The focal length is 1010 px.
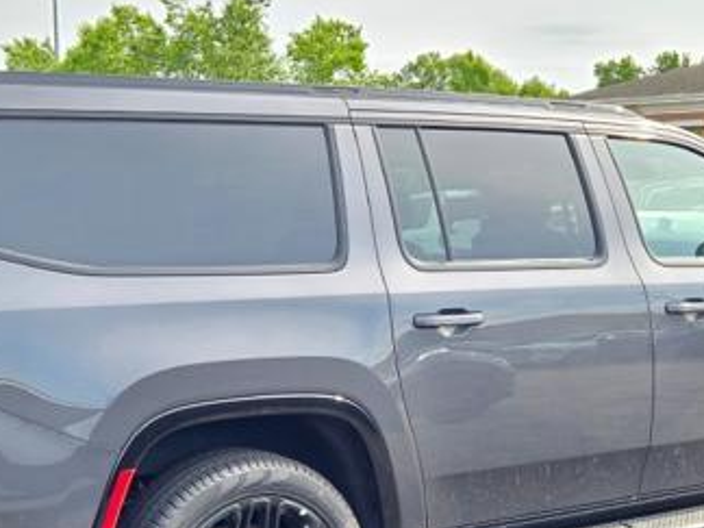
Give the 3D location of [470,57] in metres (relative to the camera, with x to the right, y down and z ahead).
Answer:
(9.35, -16.24, 81.53)

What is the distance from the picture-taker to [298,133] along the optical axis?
10.7 feet

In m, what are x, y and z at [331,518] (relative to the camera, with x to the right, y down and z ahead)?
(-0.06, 0.78, 3.05)

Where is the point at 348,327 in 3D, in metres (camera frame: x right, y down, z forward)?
(-0.01, 0.19, 3.08)

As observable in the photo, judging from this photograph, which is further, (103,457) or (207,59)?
(207,59)

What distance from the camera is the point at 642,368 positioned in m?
3.66

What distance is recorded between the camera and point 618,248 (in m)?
3.76

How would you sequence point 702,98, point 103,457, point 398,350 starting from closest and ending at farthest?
point 103,457 → point 398,350 → point 702,98

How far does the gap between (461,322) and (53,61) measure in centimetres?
4605

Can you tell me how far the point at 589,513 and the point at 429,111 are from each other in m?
1.57

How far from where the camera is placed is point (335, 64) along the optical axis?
3793cm

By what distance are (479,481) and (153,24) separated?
32.8 meters

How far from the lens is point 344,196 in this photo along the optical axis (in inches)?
128

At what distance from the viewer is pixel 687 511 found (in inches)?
154

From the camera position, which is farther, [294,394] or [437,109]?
[437,109]

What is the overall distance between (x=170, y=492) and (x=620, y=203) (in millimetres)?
2036

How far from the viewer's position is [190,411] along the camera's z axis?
9.24ft

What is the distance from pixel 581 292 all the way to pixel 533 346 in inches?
12.2

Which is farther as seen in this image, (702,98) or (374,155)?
(702,98)

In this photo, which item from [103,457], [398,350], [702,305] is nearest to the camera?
[103,457]

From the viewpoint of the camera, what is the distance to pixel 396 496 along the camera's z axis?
3.18 meters

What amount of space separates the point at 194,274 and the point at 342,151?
27.4 inches

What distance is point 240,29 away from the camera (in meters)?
32.3
